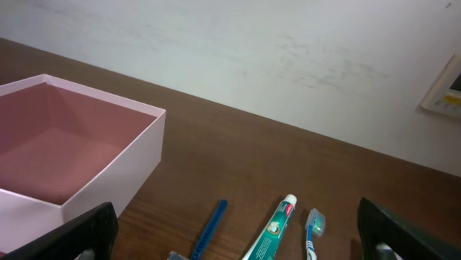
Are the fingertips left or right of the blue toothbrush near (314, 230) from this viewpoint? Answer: left
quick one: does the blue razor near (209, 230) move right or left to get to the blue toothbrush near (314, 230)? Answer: right
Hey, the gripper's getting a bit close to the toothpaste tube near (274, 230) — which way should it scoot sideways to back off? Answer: left
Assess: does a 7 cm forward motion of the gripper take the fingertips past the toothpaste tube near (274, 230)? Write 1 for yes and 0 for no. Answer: 0
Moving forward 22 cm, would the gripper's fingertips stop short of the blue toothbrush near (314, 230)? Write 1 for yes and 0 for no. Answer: 0
